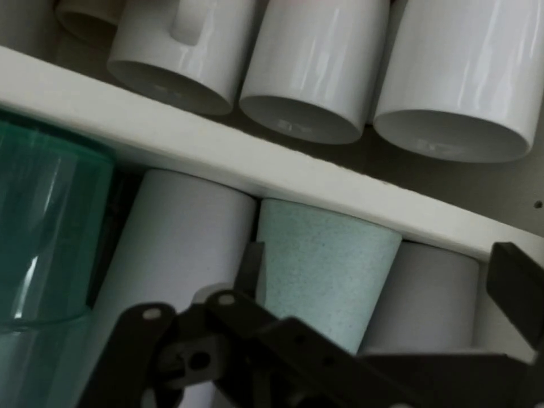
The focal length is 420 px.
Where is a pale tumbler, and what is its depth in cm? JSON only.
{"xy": [457, 112], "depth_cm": 23.5}
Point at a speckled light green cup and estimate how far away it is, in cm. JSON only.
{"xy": [328, 250], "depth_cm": 21.5}
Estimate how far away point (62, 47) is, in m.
0.349
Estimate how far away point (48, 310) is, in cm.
18.0
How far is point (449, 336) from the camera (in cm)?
25.8
